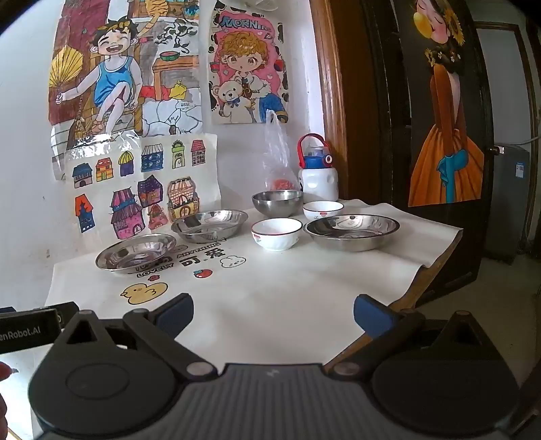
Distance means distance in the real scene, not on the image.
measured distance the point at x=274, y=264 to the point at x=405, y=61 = 95.3 cm
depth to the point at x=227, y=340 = 23.4 cm
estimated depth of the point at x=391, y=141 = 80.7 cm
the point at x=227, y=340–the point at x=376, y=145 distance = 81.1 cm
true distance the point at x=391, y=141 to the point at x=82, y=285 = 99.8 cm
